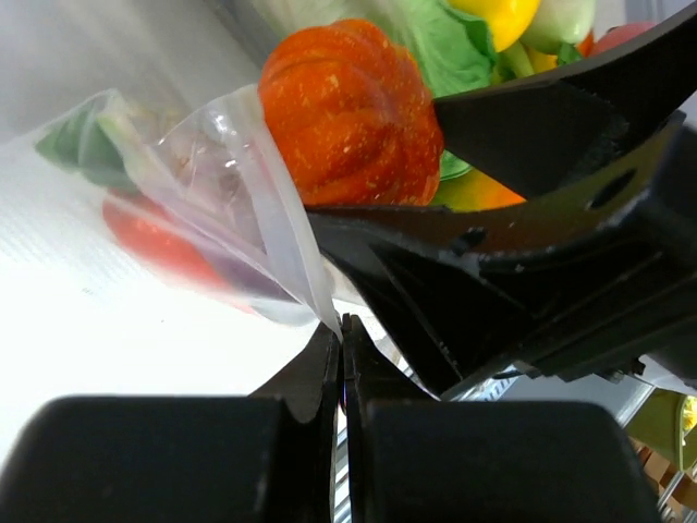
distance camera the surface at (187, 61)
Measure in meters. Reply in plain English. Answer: The surface at (187, 61) sits about 0.254 metres away.
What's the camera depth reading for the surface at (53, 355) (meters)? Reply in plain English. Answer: 0.263 metres, roughly.
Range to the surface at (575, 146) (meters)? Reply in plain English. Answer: Roughly 0.151 metres from the viewpoint.
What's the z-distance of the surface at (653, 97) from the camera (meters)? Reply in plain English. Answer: The depth is 0.127 metres.
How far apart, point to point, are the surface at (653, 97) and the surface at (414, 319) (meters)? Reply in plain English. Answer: That's roughly 0.099 metres.
